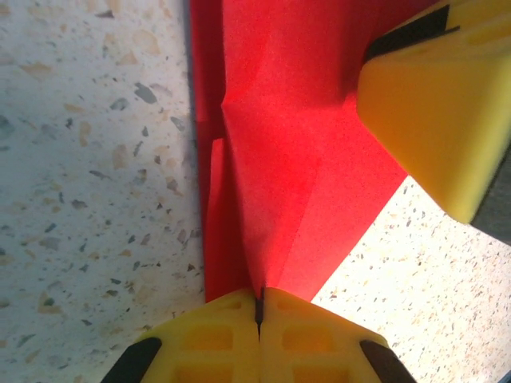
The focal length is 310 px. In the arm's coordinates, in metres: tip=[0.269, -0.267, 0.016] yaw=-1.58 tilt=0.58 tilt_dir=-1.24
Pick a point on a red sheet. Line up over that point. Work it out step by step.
Red sheet: pixel (297, 179)
Going straight down, the gripper lands at: (249, 295)
Error right in the picture: about 0.017 m
Error up in the picture: about 0.036 m
Picture right, in the arm's axes = (cos(yaw), sin(yaw)) = (cos(-1.58), sin(-1.58)) = (-0.009, -1.000)
Picture up, in the arm's axes = (-sin(yaw), cos(yaw)) = (1.000, -0.009)
Move = error right * picture right + error up * picture up = 0.017 * (-0.009, -1.000) + 0.036 * (1.000, -0.009) = (0.036, -0.017) m
Goal = tip + move = (0.269, -0.267) + (0.036, -0.017) = (0.305, -0.284) m
Distance to move = sqrt(0.036^2 + (-0.017)^2) = 0.040 m
Lined up before the move (within 0.02 m)? 0.040 >= 0.02, so no
